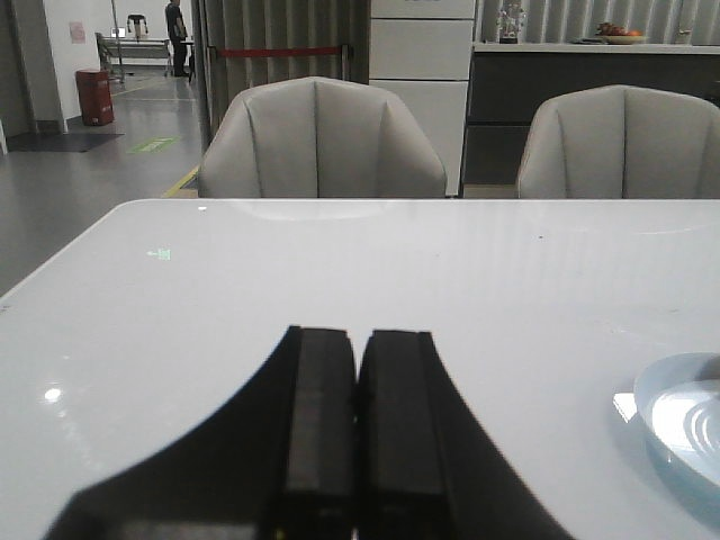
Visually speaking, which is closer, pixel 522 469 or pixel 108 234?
pixel 522 469

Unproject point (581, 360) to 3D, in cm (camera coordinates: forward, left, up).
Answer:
(47.3, -18.7, -9.8)

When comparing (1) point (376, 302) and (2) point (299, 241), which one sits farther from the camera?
(2) point (299, 241)

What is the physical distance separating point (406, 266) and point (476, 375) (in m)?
0.228

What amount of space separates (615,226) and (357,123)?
56.4 centimetres

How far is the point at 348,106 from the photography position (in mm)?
1157

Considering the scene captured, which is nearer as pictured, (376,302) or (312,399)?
(312,399)

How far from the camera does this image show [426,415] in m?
0.087

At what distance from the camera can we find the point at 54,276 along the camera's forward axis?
62.7cm

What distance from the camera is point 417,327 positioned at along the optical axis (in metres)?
0.521

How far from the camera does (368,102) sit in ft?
3.793

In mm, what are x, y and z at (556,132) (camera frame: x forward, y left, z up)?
(1064, -375, 217)

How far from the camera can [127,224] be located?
0.794 m

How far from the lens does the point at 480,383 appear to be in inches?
17.33

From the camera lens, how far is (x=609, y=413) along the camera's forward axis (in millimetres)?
407

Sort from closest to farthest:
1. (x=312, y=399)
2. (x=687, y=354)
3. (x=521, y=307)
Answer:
(x=312, y=399) < (x=687, y=354) < (x=521, y=307)

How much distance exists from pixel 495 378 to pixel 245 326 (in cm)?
23.2

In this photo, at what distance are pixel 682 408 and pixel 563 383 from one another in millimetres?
83

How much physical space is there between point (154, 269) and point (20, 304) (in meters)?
0.137

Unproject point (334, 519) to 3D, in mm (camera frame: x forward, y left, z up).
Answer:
(70, 3, -35)

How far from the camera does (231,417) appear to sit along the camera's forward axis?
0.267 feet

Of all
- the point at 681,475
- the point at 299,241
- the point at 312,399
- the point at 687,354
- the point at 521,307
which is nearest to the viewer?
the point at 312,399
